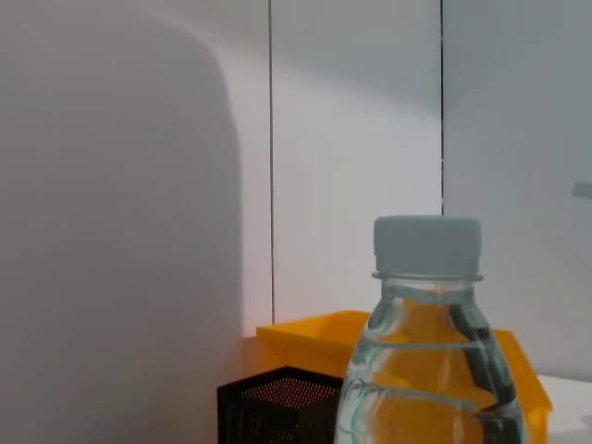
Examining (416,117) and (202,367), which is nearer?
(202,367)

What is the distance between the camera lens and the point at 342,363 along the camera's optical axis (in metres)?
0.461

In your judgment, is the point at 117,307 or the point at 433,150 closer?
the point at 117,307

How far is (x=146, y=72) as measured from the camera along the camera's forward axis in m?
0.455

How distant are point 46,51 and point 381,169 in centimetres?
44.3

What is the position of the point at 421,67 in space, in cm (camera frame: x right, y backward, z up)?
(18.8, -80.9, 22.5)

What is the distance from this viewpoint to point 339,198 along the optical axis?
65.7cm

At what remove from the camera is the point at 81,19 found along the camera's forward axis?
1.360 feet

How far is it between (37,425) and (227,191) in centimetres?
24.3

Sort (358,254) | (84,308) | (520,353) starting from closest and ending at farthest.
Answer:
(84,308) < (520,353) < (358,254)

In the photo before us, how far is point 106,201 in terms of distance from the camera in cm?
42.7

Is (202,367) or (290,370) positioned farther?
(202,367)

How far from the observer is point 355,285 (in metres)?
0.683

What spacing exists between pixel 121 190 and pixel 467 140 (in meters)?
0.574

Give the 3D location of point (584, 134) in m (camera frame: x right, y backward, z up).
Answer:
(0.392, -0.757, 0.119)

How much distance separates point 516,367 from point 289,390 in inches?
8.14

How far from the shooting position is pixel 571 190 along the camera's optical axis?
2.513ft

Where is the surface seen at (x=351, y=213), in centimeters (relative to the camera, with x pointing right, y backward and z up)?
(7.5, -67.6, 1.3)

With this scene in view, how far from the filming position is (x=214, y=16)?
511 millimetres

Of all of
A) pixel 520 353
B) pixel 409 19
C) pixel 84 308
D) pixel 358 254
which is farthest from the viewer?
pixel 409 19

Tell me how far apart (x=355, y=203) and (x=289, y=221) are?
0.127 metres

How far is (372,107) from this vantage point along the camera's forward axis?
71.1 centimetres

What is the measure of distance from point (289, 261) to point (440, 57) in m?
0.455
